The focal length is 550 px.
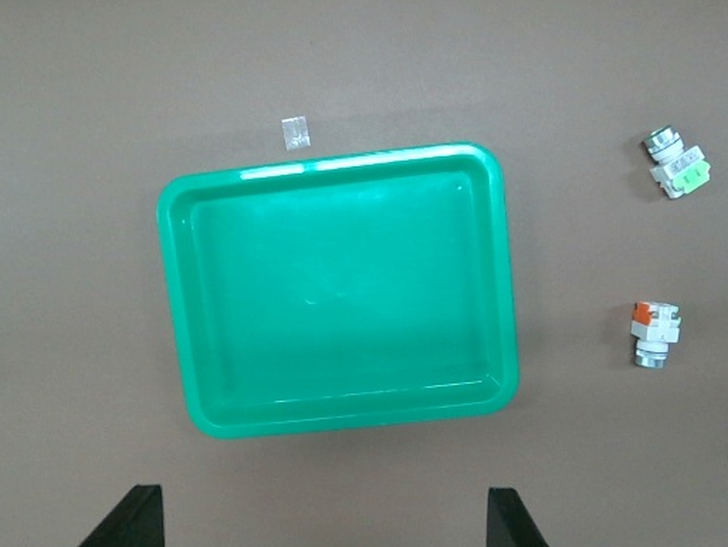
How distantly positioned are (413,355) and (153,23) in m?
0.42

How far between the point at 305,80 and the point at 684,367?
0.49 metres

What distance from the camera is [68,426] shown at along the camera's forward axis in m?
0.60

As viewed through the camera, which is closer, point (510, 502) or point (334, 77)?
point (510, 502)

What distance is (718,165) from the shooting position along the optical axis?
1.776ft

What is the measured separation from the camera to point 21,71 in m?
0.55

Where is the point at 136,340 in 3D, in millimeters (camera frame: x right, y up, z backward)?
(-243, -72, -585)

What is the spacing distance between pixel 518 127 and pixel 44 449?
0.62m

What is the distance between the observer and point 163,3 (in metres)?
0.54

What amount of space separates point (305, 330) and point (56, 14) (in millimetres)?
397

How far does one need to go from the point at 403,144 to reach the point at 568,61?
0.17 m

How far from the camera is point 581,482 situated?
0.59 m

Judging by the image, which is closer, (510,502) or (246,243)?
(510,502)

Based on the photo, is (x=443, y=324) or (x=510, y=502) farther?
(x=443, y=324)

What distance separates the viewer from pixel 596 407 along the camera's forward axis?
1.900ft

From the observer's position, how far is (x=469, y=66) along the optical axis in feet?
1.76

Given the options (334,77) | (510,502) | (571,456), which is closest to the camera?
(510,502)

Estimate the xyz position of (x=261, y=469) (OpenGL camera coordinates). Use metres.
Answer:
(-0.113, -0.218, -0.602)

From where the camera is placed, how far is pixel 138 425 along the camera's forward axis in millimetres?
599

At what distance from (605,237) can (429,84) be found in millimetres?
233

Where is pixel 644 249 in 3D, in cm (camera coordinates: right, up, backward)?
(28.4, 2.4, -55.5)

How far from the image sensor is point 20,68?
551mm

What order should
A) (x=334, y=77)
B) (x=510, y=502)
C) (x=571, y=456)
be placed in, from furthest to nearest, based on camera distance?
(x=571, y=456)
(x=334, y=77)
(x=510, y=502)
